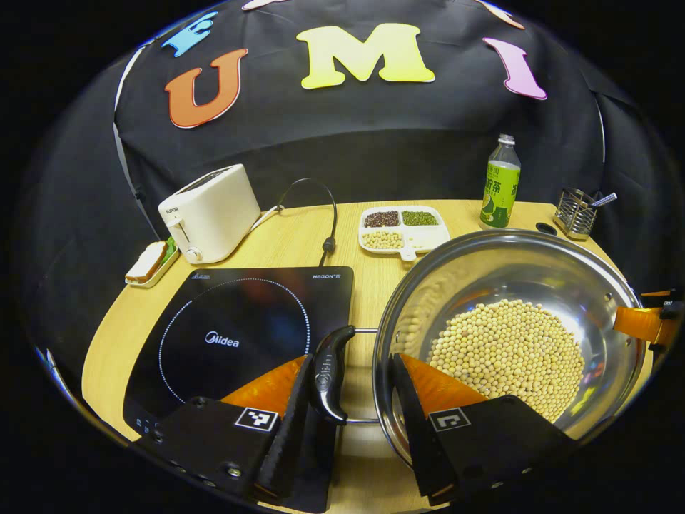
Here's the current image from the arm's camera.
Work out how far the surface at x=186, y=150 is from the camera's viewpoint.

49 cm.

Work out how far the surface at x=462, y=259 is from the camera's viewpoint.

17 cm.

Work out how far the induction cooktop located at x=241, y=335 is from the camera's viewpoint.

20 cm.

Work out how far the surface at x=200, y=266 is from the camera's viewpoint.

39 cm.

